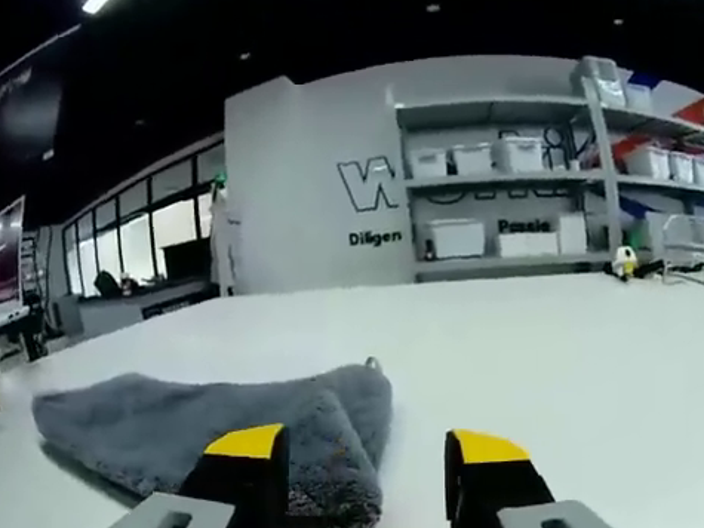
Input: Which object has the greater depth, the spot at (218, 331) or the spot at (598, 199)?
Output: The spot at (598, 199)
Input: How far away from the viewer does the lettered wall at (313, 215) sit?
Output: 2.86 meters
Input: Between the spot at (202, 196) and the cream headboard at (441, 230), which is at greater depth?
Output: Cream headboard not found
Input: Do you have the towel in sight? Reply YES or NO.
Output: YES
